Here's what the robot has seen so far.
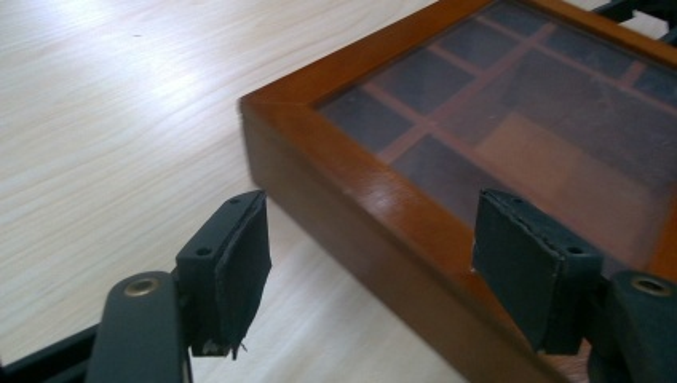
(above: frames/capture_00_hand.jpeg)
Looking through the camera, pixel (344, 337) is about 0.167 meters away.
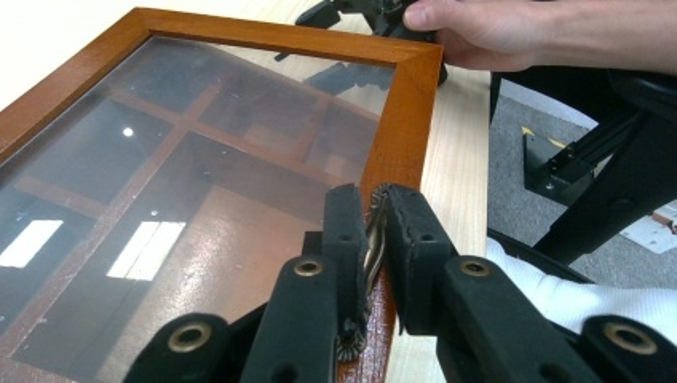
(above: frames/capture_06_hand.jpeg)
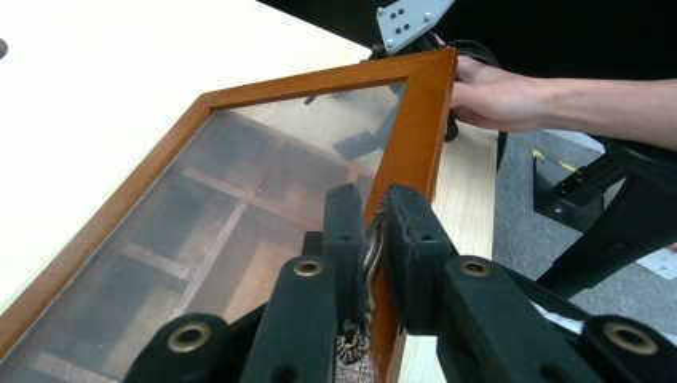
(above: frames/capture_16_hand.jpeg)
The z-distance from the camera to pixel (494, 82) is 0.319 meters.
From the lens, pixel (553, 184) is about 1.568 meters away.
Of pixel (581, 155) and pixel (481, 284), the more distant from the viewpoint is pixel (581, 155).
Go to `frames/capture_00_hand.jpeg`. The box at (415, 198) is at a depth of 0.152 meters.
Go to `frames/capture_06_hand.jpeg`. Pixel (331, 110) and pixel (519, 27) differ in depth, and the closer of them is pixel (331, 110).
